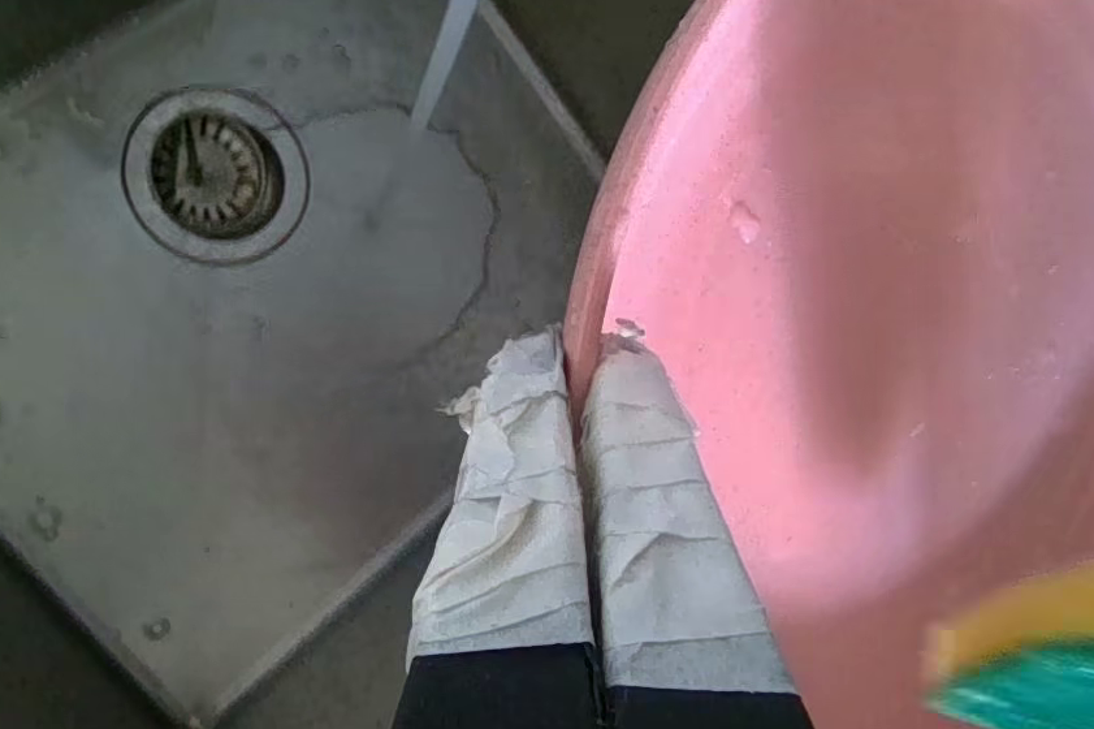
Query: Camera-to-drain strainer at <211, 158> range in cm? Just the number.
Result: 56.1
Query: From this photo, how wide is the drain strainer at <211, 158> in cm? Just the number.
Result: 11.6
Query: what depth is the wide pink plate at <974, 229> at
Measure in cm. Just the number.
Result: 18.5
